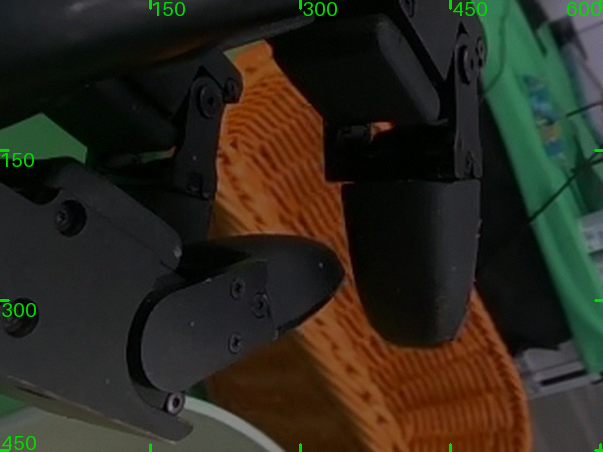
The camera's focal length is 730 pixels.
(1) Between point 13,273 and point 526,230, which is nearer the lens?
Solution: Point 13,273 is in front.
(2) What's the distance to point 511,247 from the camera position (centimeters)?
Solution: The depth is 93.0cm.
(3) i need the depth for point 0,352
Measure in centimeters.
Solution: It's roughly 8.1cm from the lens.
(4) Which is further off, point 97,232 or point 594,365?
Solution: Point 594,365 is further away.
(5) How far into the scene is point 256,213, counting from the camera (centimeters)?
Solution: Maybe 26.2cm.
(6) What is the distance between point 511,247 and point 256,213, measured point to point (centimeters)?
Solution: My estimate is 72.9cm.
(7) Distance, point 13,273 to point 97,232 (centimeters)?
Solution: My estimate is 1.2cm.
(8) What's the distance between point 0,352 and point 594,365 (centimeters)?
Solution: Roughly 99.9cm in a straight line.
